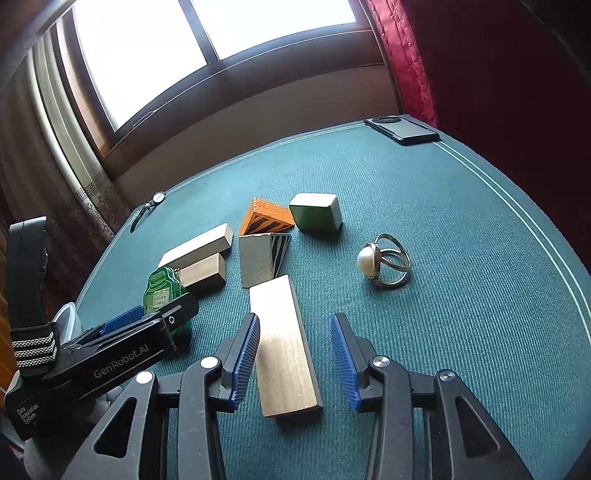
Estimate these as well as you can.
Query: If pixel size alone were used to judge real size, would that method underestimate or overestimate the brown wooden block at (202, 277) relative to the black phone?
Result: overestimate
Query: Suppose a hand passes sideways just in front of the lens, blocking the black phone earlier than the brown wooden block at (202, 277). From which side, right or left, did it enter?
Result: right
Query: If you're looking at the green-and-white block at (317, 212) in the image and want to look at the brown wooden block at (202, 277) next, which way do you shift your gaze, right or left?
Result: left
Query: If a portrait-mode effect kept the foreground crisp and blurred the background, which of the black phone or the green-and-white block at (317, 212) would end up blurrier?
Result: the black phone
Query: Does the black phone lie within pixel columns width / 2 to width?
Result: yes
